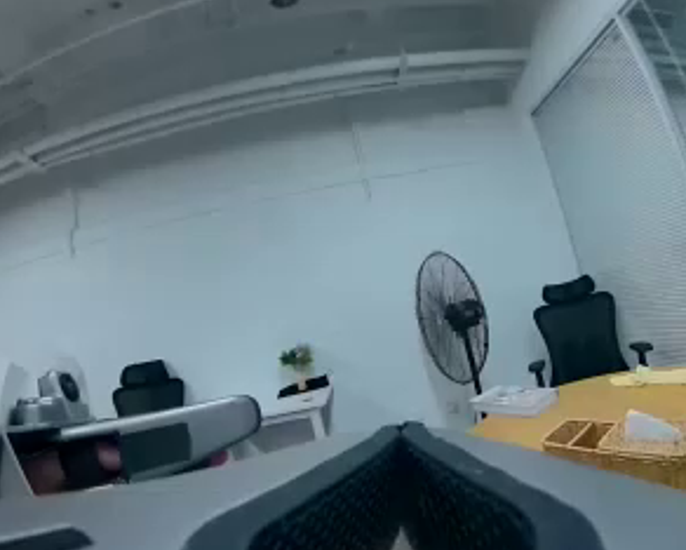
Depth estimate for pixel (x=496, y=327), please.
2.29 m
What's the distance from my viewpoint to pixel (x=619, y=102)?
1.40 m
pixel (x=534, y=417) further from lens than pixel (x=191, y=57)
(yes/no)
no
Tell me which of pixel (x=438, y=323) and pixel (x=299, y=327) sits nearer to the lens.
pixel (x=438, y=323)
I'd like the distance from the camera to pixel (x=214, y=116).
2.28 m
